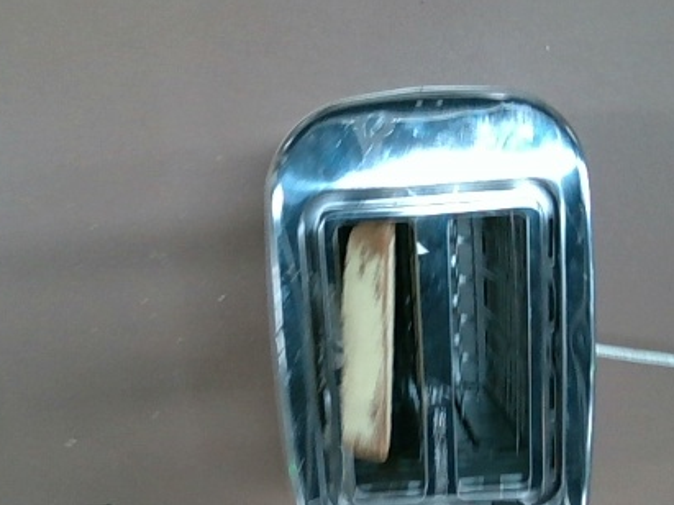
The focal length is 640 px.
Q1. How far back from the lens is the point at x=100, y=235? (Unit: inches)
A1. 18.9 in

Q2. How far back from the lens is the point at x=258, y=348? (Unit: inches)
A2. 19.1 in

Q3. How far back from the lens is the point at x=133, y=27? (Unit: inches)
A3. 18.1 in

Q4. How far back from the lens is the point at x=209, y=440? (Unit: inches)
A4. 19.5 in

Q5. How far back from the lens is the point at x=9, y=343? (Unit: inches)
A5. 19.3 in

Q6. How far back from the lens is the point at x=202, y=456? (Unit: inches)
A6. 19.6 in

